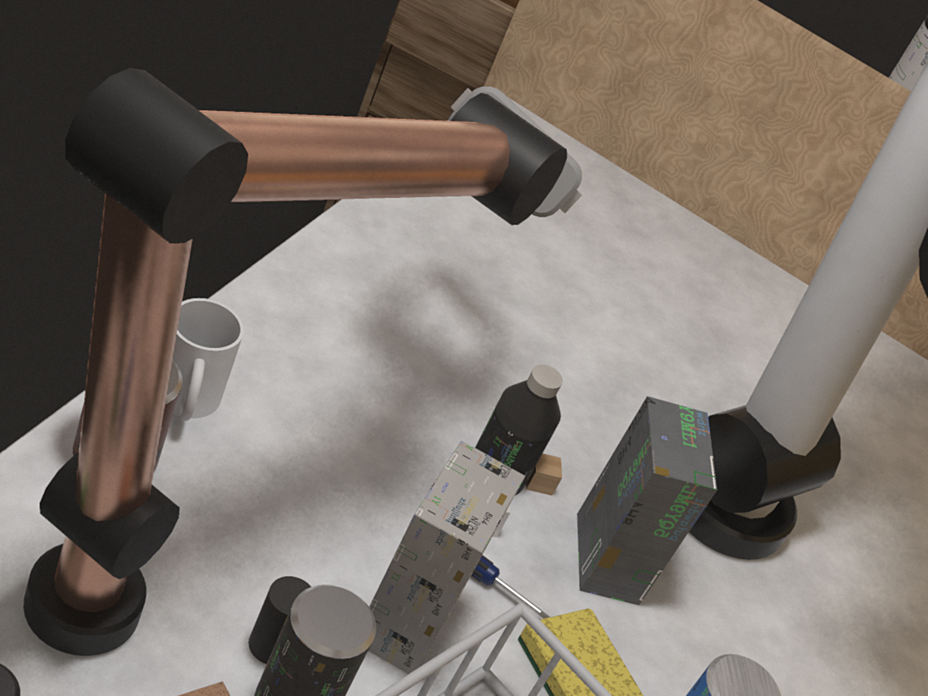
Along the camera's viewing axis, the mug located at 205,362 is 135.8 cm out.
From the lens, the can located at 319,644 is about 112.3 cm away.
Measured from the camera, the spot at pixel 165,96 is 85.7 cm away.
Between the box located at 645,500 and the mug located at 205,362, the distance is 40.4 cm.
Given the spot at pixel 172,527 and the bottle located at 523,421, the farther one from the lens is the bottle located at 523,421.
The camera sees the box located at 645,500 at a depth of 133.1 cm.
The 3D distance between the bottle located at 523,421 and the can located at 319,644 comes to 35.5 cm.
